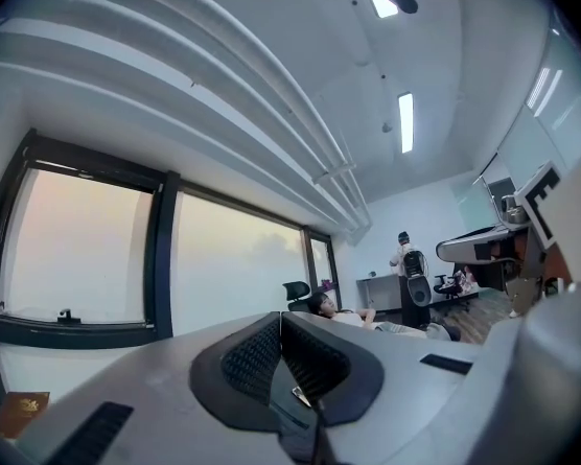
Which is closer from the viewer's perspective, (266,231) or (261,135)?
(261,135)

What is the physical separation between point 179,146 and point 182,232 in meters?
0.49

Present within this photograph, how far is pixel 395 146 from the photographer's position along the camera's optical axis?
98.17 inches

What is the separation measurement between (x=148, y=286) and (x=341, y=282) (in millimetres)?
2609

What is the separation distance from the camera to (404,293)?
198.9 centimetres

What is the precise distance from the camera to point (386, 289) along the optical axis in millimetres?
2678

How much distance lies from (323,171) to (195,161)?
1.03 meters

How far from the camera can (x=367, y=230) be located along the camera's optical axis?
124.86 inches

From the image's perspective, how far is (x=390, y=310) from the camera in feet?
8.35

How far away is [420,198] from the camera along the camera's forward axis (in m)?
2.78

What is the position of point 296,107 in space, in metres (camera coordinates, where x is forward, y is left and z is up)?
(0.744, -0.044, 0.692)

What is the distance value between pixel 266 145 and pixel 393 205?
10.102 ft

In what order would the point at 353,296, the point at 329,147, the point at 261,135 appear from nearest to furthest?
the point at 261,135, the point at 329,147, the point at 353,296

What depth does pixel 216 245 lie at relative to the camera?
1.02 meters

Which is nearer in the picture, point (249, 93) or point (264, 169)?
point (249, 93)

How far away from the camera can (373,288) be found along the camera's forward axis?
2.79 meters

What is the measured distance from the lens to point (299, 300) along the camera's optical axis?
135.6cm

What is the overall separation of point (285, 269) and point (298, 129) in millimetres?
1254

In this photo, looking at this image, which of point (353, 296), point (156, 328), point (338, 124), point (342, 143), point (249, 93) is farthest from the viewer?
point (353, 296)

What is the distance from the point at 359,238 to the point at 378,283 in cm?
97.3

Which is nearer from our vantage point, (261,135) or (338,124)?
(261,135)

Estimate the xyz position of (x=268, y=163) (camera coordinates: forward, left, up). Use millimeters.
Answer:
(1150, 166, 532)

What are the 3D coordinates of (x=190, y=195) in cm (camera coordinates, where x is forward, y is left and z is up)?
(92.6, 66.4, 25.1)
